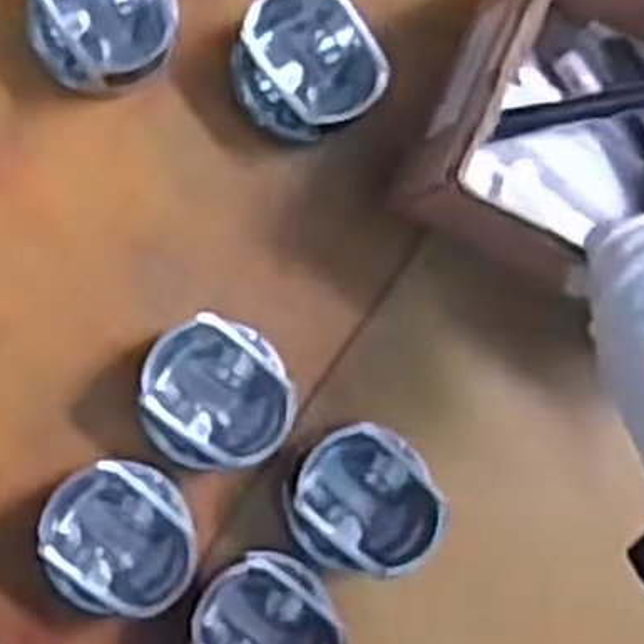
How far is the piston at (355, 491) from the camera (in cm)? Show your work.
Edge pixels: (283, 503), (445, 503)
Real size ≈ 8.2 cm
Size in the image = 445 - 283 = 162 px
Focal length ≈ 1330 px
Distance from the camera = focal length * real size / size in the image = 1330 * 8.2 / 162 = 67.3 cm
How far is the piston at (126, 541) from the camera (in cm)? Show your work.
Edge pixels: (35, 547), (197, 547)
Real size ≈ 8.1 cm
Size in the image = 197 - 35 = 162 px
Distance from the camera = focal length * real size / size in the image = 1330 * 8.1 / 162 = 66.5 cm
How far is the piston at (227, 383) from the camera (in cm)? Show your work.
Edge pixels: (211, 313), (211, 472)
Real size ≈ 8.0 cm
Size in the image = 472 - 313 = 159 px
Distance from the camera = focal length * real size / size in the image = 1330 * 8.0 / 159 = 66.9 cm
